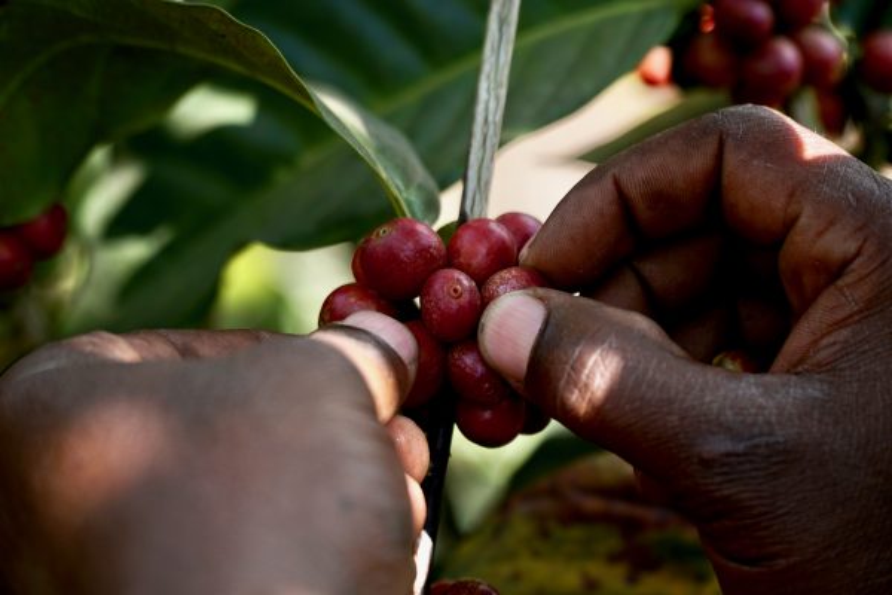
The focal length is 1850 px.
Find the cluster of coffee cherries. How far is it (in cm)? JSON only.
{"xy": [448, 311], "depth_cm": 32.2}
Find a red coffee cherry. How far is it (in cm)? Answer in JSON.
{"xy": [425, 366], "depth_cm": 32.4}
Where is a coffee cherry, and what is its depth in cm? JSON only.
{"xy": [400, 258], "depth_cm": 32.4}
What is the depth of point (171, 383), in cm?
28.1
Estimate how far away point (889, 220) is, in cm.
32.3
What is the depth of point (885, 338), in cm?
31.3
